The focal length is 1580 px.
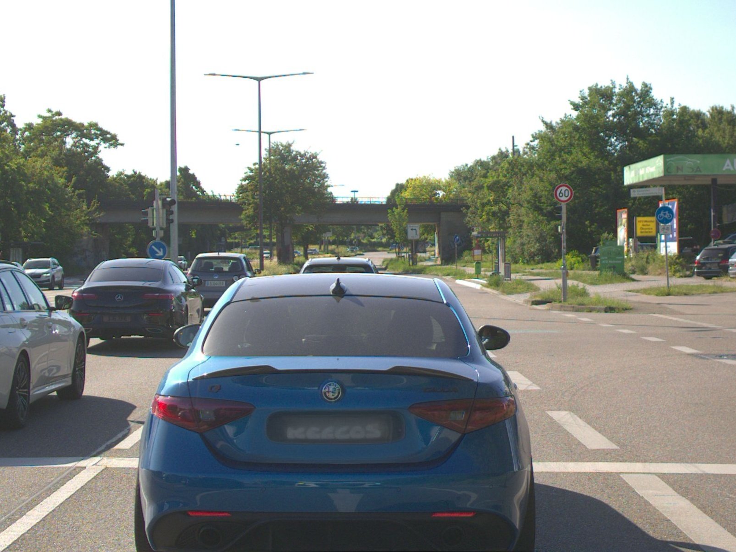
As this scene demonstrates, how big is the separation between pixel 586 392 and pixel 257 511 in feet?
37.4

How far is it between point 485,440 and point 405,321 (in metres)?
0.90

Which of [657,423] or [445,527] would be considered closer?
[445,527]

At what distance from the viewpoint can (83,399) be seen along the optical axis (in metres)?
15.8

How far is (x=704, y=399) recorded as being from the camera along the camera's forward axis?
1661 cm

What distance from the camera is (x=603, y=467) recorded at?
1136 centimetres

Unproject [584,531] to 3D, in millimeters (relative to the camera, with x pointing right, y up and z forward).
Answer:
(1211, -1417, 8796)

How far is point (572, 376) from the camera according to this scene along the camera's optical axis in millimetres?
19566

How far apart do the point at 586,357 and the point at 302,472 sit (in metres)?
17.7

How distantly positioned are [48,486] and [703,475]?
14.7 ft

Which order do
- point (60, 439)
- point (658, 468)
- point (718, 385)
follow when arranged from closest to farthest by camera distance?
point (658, 468)
point (60, 439)
point (718, 385)

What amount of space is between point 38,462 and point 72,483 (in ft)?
3.61

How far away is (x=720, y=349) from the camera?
25524 mm

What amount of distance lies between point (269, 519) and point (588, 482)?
15.5 feet

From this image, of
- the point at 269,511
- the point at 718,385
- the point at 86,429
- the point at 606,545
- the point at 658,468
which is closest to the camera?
the point at 269,511

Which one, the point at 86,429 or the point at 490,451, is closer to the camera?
the point at 490,451

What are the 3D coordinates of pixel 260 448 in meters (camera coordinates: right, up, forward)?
(-0.44, -0.70, 6.47)

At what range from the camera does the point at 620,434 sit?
13.4 meters

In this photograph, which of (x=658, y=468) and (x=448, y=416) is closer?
(x=448, y=416)

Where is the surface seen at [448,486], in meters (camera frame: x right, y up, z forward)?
(0.33, -0.86, 6.46)

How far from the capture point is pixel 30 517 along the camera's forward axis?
29.7 ft

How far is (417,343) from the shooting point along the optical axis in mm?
6978

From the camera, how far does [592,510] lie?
369 inches
